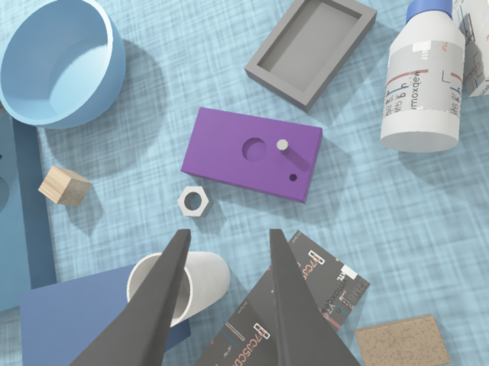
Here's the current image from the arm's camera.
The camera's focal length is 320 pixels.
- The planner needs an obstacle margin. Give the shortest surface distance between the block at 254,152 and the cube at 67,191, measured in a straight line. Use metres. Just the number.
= 0.11
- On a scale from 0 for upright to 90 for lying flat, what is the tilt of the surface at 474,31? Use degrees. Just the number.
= 0
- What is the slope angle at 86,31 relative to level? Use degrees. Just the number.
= 54
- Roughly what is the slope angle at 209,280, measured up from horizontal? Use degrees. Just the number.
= 89
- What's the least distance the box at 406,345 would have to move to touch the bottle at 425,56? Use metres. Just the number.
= 0.12
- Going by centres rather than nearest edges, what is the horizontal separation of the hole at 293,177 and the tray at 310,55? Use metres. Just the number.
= 0.12
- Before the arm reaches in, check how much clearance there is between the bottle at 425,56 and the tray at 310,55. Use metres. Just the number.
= 0.02
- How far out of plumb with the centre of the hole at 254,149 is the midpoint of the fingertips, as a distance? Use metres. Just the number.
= 0.07
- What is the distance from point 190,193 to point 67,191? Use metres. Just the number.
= 0.12
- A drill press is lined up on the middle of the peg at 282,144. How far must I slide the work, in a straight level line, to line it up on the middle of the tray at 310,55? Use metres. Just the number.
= 0.10
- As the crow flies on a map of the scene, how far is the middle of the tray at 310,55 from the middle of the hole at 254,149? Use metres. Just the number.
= 0.10
